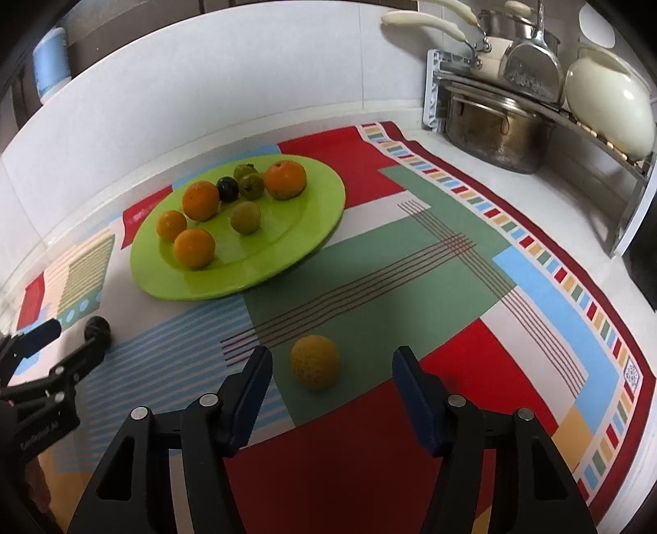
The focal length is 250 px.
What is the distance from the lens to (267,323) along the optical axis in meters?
0.157

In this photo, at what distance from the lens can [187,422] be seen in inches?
2.32

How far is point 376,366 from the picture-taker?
0.134 m

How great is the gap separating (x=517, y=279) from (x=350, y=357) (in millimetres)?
149

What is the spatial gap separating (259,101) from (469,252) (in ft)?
1.051

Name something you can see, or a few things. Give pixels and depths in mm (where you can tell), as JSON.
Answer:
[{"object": "blue-and-white container", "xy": [51, 61]}, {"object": "metal rack", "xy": [574, 125]}, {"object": "green plate", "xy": [164, 283], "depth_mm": 162}, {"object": "steel pot", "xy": [492, 123], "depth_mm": 253}, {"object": "cream dish", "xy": [612, 107]}, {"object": "yellow dimpled fruit", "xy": [315, 361], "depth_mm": 117}]

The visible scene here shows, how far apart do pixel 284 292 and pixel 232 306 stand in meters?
0.039

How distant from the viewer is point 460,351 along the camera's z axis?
134 mm

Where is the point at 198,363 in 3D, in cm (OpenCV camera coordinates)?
(-8.6, 5.2, 13.9)

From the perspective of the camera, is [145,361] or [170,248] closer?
[145,361]

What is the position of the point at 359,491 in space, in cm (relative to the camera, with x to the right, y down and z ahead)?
(1.3, 10.1, 9.1)

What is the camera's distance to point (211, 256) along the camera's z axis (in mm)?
180

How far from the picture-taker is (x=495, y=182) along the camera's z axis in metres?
0.267

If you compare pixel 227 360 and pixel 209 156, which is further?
pixel 209 156

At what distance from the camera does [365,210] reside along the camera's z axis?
0.741 ft

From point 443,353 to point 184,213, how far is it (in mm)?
251

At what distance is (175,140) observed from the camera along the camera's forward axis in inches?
9.88

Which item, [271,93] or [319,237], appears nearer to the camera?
[319,237]
